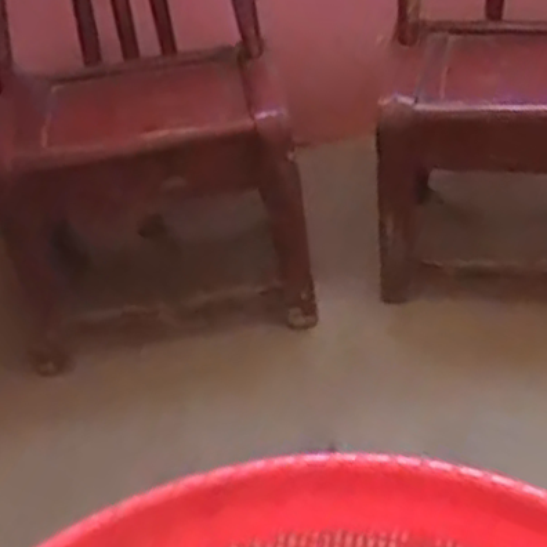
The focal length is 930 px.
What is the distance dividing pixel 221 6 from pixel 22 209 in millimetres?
393

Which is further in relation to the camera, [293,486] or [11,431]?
[11,431]

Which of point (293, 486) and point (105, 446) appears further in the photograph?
point (105, 446)

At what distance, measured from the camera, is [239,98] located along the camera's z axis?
1168mm

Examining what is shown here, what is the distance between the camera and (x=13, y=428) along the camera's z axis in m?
1.093

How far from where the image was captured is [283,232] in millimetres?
1136

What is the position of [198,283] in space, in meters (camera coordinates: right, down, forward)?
(-0.112, 0.015, 1.405)

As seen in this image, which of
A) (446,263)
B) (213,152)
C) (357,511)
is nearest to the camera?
(357,511)

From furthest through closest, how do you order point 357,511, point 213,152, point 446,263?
point 446,263
point 213,152
point 357,511

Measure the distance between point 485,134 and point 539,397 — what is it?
313mm

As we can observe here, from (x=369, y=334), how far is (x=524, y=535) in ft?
2.357

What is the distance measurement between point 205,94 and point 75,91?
16.2 centimetres

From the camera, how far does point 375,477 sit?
50.6 cm

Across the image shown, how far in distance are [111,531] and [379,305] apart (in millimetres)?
752

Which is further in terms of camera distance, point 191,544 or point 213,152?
point 213,152

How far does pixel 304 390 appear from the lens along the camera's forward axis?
1.144 metres

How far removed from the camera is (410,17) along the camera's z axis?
1.166 metres

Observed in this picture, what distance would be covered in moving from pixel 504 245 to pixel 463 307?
0.634 ft

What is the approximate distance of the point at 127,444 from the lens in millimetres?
1077

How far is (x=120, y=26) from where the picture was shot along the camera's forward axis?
1.260 meters

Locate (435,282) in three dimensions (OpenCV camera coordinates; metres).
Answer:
(0.209, 0.012, 1.194)

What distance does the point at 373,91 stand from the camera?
1301 mm

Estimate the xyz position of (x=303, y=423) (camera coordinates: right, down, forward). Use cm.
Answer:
(3.5, 17.3, 109.2)
